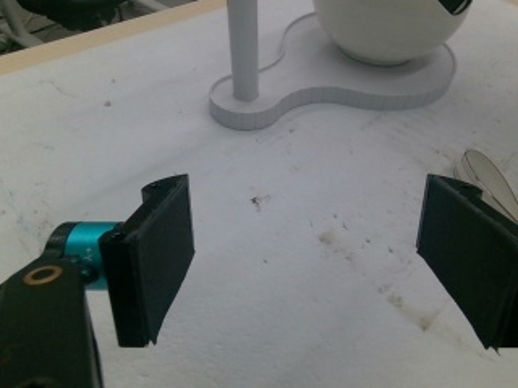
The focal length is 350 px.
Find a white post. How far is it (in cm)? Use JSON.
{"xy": [245, 83], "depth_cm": 26.6}
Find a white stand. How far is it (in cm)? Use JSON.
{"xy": [314, 76], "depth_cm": 30.5}
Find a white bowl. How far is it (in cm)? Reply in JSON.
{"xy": [386, 31], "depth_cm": 27.7}
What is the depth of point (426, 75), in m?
0.319
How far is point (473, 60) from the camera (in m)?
0.369
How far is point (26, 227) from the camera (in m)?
0.207
